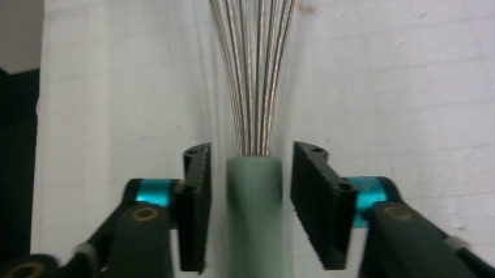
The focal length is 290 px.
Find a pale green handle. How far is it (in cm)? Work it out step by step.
Pixel: (254, 221)
Opposite edges: (227, 234), (282, 234)
Size in the image = 282 - 227 = 55 px
Physical size ≈ 1.7 cm
Distance from the camera = focal length * physical size / size in the image = 290 * 1.7 / 55 = 9.0 cm
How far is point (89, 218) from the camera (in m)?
0.134
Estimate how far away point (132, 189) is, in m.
0.074
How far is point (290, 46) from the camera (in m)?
0.140
